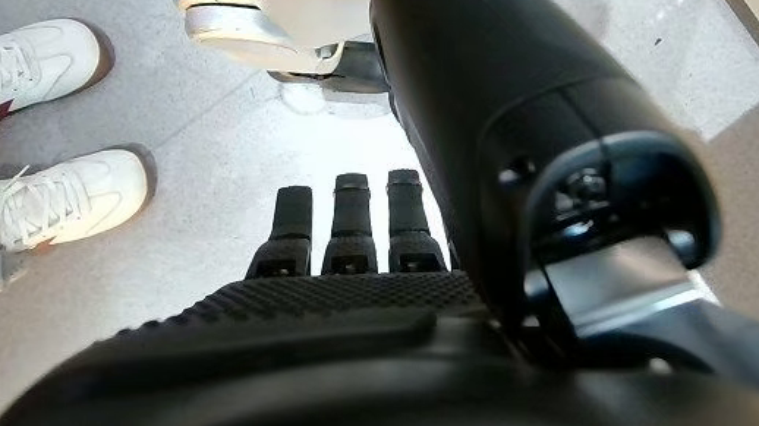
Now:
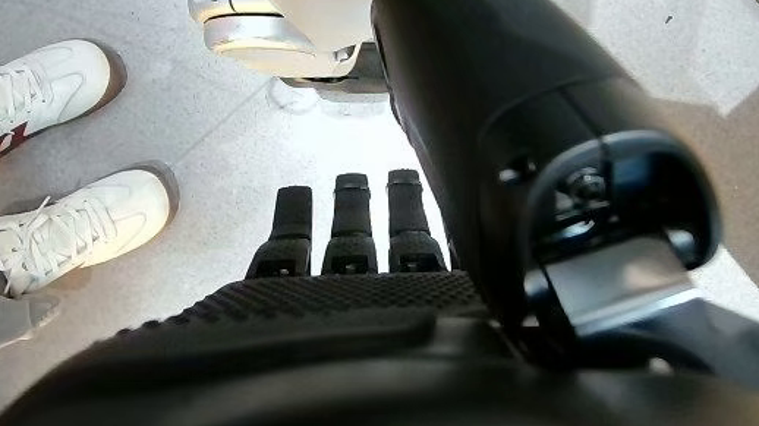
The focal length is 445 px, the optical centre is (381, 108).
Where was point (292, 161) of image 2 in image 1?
[273, 155]
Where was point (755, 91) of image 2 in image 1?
[739, 119]
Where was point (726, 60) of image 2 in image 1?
[712, 86]
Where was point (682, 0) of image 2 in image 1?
[672, 24]
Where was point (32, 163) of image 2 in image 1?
[14, 137]
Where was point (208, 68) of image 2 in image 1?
[196, 56]
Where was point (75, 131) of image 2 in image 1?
[58, 109]
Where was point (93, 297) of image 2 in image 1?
[63, 277]
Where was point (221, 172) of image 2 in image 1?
[201, 161]
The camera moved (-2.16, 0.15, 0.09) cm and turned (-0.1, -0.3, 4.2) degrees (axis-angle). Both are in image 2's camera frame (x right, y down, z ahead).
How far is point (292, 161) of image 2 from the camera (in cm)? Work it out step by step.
Match in image 1: (273, 155)
Lens distortion: small
Corrected for the turn = (273, 155) rotated by (0.1, 0.3, -4.2) degrees = (279, 162)
Shift in x = 279 - 292 = -13 px
Pixels from centre = 279 - 381 = -102 px
Depth = (focal length · move right - pixels from centre · move ahead) / shift = (445 · (-2.16) - (-102) · 0.09) / (-13) = (-961.2 - (-9.18)) / (-13) = -952.02 / (-13) = 73.2 cm
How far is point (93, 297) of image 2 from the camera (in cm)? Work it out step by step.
Match in image 1: (63, 277)
Lens distortion: small
Corrected for the turn = (63, 277) rotated by (0.1, 0.3, -4.2) degrees = (80, 298)
Shift in x = 80 - 93 = -13 px
Pixels from centre = 80 - 381 = -301 px
Depth = (focal length · move right - pixels from centre · move ahead) / shift = (445 · (-2.16) - (-301) · 0.09) / (-13) = (-961.2 - (-27.09)) / (-13) = -934.11 / (-13) = 71.9 cm
